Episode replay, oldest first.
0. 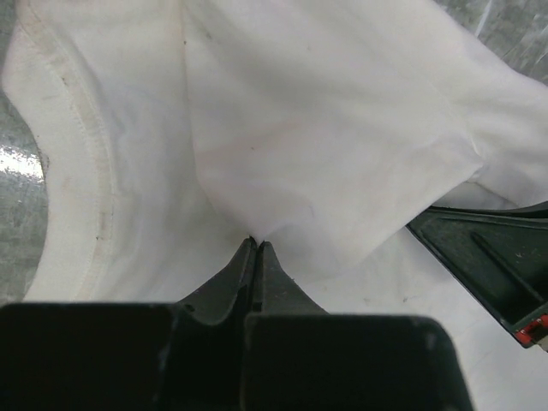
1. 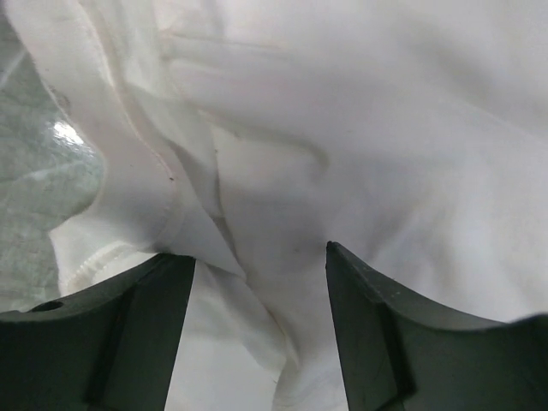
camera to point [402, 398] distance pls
Approx. 6.8 cm
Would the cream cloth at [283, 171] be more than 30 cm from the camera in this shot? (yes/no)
No
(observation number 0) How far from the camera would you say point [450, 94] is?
Approx. 19.5 cm
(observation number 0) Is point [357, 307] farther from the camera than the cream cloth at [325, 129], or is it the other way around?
Point [357, 307]
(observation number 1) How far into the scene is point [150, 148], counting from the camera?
Approx. 13.2 cm
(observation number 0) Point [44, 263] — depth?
Approx. 16.3 cm
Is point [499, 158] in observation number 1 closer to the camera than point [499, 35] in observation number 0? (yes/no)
Yes
